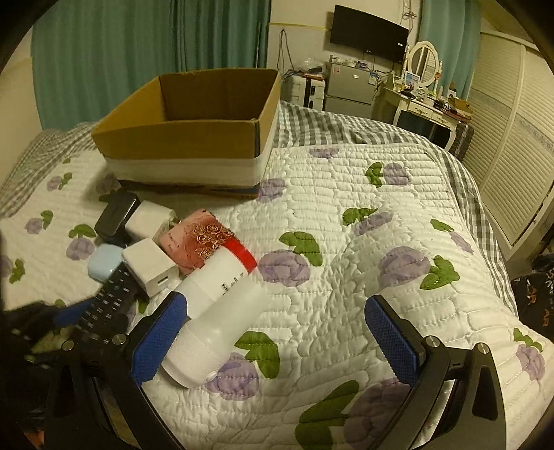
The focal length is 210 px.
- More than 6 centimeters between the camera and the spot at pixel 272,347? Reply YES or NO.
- YES
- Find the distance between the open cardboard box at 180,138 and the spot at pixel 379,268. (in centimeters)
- 21.2 centimeters
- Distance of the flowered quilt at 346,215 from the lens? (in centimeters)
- 24.8 centimeters
